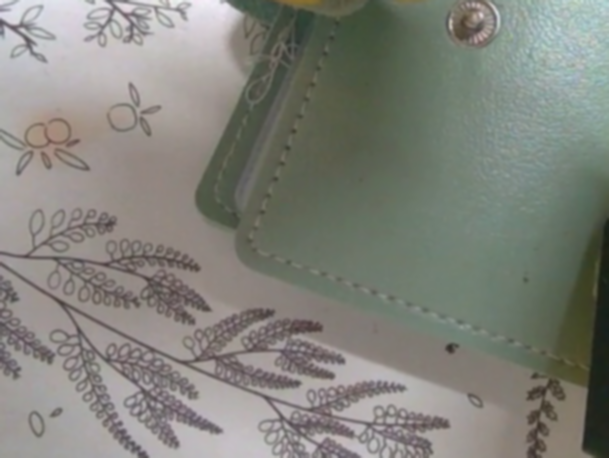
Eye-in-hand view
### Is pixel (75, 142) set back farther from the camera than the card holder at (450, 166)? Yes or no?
Yes

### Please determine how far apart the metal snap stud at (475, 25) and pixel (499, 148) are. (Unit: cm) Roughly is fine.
2

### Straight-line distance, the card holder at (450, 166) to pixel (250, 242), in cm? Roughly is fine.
4

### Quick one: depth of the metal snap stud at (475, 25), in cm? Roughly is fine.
11

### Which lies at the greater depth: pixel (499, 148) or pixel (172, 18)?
pixel (172, 18)

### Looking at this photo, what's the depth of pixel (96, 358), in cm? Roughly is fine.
12

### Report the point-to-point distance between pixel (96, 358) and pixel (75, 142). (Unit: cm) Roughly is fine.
4

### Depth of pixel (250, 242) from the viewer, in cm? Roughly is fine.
11

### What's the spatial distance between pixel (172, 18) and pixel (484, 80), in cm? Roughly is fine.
6

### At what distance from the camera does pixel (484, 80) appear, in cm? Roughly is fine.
11

